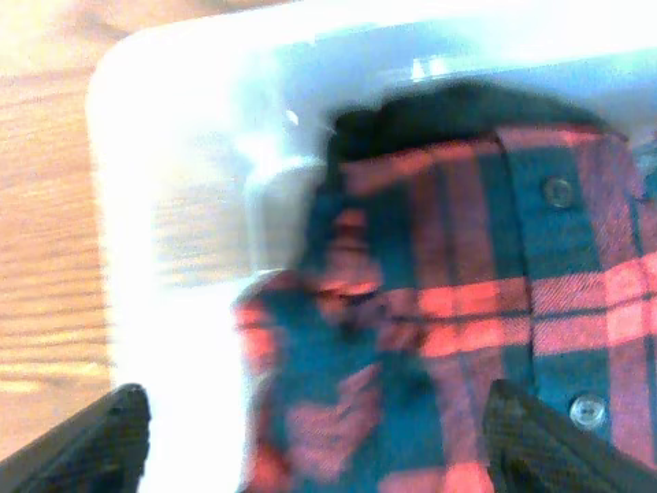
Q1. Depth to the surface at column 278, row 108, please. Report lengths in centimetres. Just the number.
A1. 20.7

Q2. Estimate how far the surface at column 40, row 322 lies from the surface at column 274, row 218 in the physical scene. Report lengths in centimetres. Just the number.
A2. 17.8

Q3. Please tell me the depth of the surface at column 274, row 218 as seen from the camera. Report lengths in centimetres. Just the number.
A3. 27.9

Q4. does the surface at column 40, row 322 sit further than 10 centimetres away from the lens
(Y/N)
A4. Y

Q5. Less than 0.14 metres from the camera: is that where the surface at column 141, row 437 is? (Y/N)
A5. Y

